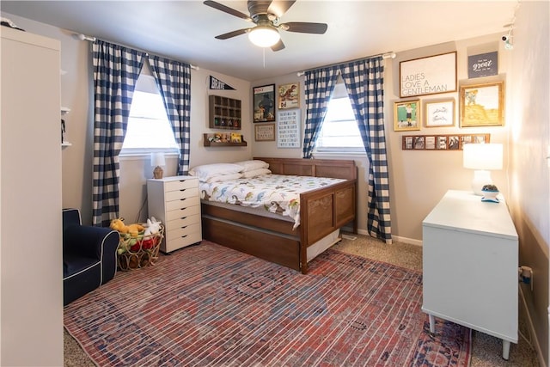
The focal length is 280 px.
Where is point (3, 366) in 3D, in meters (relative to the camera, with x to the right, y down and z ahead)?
(-0.73, 0.49, 0.75)

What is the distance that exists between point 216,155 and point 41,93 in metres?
3.61

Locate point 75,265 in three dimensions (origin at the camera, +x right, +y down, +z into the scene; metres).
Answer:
(-1.55, 0.63, 2.17)

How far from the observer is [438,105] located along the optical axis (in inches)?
125

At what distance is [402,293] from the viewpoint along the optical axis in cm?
232

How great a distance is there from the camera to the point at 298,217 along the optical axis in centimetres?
262

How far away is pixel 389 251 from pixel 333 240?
0.66m

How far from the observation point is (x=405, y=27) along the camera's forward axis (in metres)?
2.75

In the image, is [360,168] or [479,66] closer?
[479,66]

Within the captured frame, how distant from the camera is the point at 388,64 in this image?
3.49 m

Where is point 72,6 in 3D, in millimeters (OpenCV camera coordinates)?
(-1686, -1475, 2322)

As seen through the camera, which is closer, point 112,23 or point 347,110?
point 112,23

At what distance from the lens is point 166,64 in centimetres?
354

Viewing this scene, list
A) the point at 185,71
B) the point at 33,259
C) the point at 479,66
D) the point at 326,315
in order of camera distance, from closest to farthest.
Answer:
the point at 33,259 < the point at 326,315 < the point at 479,66 < the point at 185,71

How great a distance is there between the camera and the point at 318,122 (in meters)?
4.00

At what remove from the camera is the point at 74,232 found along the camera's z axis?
242 centimetres

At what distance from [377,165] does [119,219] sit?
3.09 m

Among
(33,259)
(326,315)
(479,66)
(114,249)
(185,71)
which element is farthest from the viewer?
(185,71)

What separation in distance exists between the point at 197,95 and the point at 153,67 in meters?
0.73

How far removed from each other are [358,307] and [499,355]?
2.77 feet

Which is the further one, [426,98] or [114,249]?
[426,98]

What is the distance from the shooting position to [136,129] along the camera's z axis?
134 inches

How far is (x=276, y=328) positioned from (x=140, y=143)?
273cm
